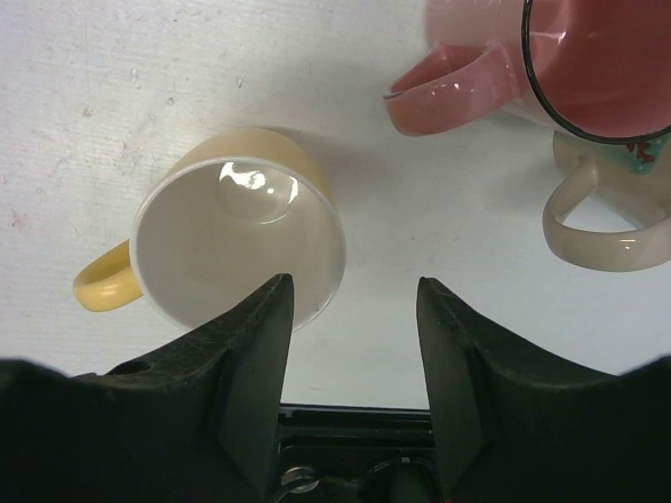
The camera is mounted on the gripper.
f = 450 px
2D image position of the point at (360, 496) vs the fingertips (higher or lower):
lower
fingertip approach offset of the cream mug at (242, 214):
3.9 inches
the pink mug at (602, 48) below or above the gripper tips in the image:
above
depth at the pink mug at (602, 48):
8.5 inches
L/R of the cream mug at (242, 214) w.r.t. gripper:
left
